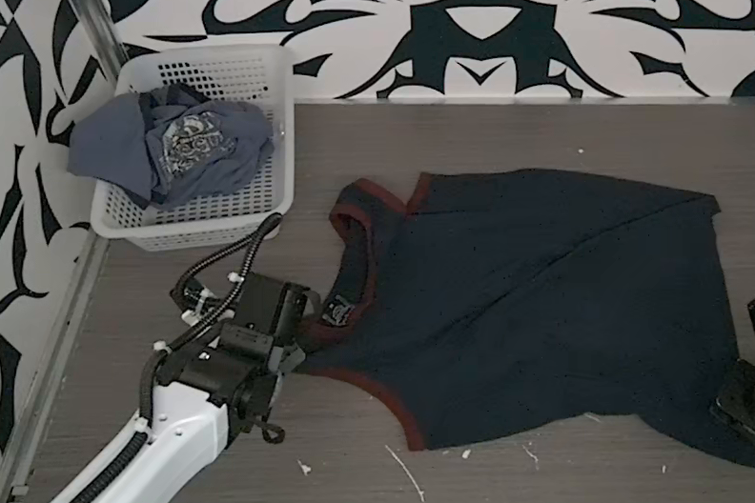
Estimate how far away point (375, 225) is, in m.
1.000
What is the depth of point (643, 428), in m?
0.871
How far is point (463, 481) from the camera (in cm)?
84.8
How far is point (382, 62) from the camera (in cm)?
122.1
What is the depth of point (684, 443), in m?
0.858
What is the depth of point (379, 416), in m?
0.901
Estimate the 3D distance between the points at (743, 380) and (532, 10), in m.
0.628
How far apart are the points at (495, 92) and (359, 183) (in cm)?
34.0
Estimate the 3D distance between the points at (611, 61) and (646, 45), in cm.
6.3
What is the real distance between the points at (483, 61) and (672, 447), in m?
0.661
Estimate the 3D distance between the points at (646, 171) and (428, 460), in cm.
58.5
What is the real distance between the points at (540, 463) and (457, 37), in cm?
66.1
